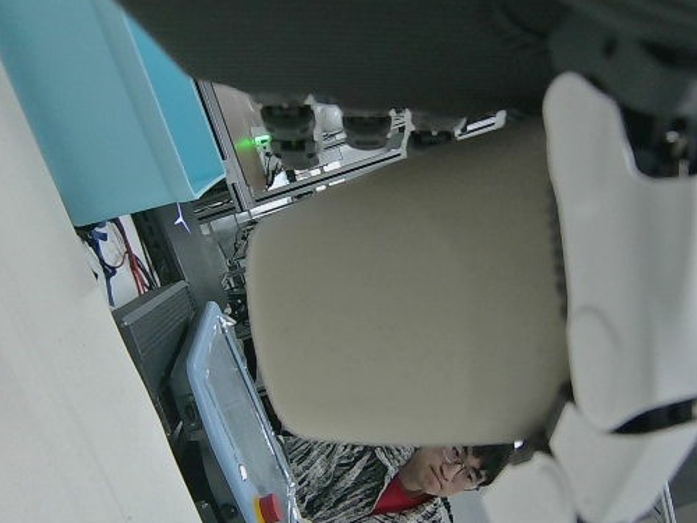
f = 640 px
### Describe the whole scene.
A smooth beige, rounded panel fills the middle of the view, with white and dark robot parts around it. Behind it is a cluttered indoor workspace with metal framing, cables, a light blue box-like object and a blue-rimmed tray-like object. The view is tilted, and someone in a black-and-white patterned jacket and a red top is partly visible near the bottom.

### Of the spot at [682, 14] and the spot near [392, 318], which sits deeper in the scene?
The spot near [392, 318]

### So how far away from us is the spot at [630, 248] in this picture?
75 millimeters

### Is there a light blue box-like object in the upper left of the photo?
Yes, a light blue box-like object is in the upper left.

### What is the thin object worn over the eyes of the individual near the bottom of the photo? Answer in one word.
Glasses

### As seen in the photo, which lies farther from the camera: the spot at [644, 74] or the spot at [491, 130]?
The spot at [491, 130]

